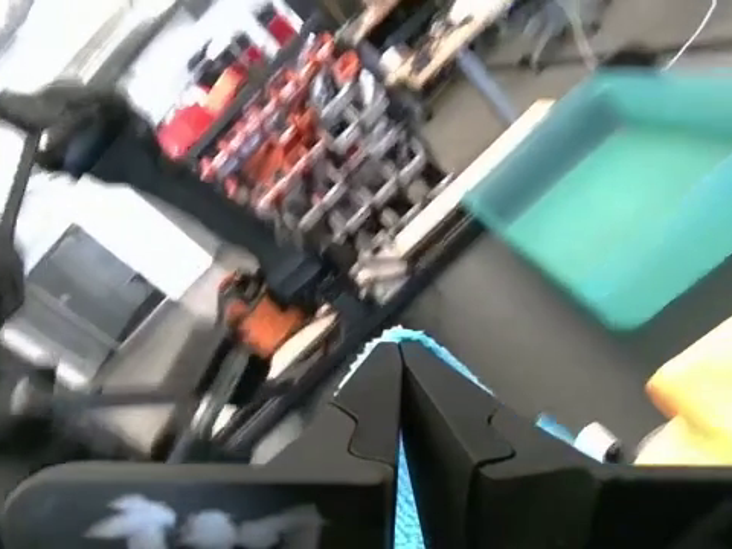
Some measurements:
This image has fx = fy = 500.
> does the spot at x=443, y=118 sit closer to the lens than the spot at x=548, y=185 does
No
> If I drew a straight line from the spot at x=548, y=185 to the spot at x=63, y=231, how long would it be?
14.9 ft
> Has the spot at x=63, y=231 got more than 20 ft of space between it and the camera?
No
